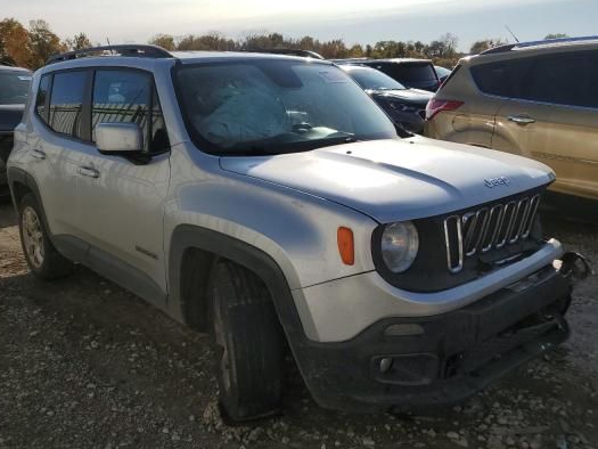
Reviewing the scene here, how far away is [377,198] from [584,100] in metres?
3.83

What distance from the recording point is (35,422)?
3.01 meters

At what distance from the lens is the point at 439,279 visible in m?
2.47

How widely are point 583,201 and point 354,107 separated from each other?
2663 millimetres

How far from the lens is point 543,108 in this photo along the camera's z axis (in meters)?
5.60

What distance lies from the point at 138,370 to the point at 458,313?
2012mm

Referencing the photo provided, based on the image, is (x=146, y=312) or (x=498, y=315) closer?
(x=498, y=315)

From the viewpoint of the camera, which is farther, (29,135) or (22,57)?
(22,57)

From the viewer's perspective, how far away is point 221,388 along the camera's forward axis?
2.91m

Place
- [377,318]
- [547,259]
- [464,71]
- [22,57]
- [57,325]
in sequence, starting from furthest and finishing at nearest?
[22,57] → [464,71] → [57,325] → [547,259] → [377,318]

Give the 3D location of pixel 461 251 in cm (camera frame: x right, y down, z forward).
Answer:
(70, 12, 259)

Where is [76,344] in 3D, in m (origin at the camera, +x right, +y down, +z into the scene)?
(-1.46, 0.79, 3.86)

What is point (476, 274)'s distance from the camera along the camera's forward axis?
2633 mm

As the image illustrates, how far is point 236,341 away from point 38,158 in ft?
8.82

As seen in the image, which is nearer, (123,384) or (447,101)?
(123,384)

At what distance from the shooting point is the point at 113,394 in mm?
3265

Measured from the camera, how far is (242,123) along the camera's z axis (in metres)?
3.29

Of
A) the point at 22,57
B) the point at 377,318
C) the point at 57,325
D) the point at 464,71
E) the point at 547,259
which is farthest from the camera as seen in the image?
the point at 22,57

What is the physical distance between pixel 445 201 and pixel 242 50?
2374 mm

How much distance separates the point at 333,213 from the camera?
2373 mm

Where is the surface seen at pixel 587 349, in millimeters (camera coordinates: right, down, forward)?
(1746, 757, 3655)

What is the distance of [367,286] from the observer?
7.65ft

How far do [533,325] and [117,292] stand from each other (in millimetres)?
3164
